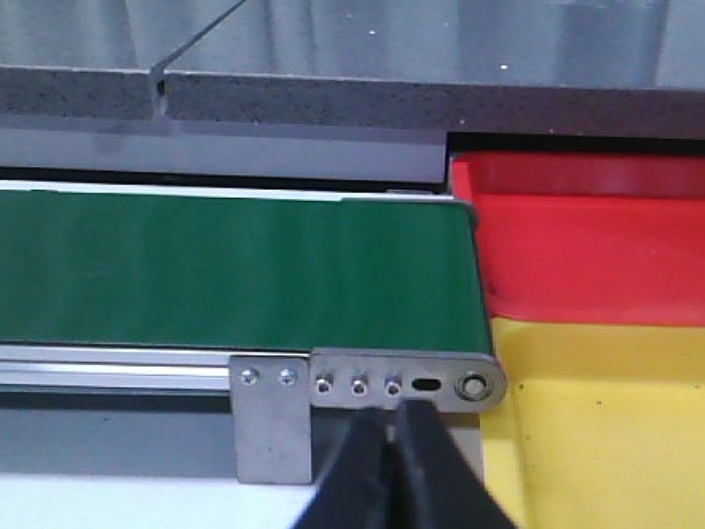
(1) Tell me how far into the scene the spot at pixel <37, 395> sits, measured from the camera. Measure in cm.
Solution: 41.0 cm.
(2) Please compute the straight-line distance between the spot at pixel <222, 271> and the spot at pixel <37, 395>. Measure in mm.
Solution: 118 mm.
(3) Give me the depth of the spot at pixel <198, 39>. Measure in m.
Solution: 0.696 m.
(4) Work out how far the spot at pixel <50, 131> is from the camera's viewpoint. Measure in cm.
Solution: 64.0 cm.
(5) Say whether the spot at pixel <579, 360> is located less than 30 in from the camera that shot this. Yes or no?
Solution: Yes.
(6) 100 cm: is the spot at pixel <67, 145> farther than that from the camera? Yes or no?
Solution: No.
